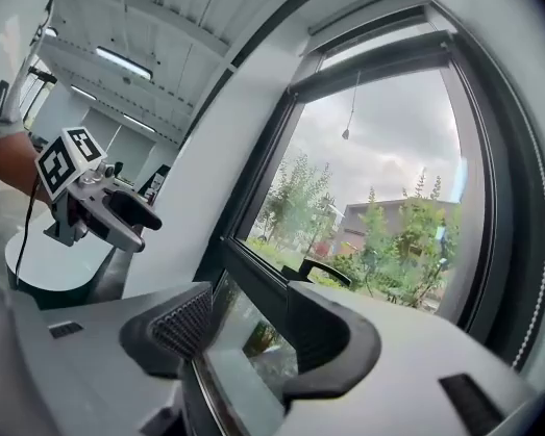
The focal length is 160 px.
estimated depth of point 166,226: 47.4 centimeters
point 137,283 depth estimate: 44.0 centimeters
point 206,80 or point 251,343 farther away: point 206,80
farther target (point 140,257, point 131,203): point 140,257
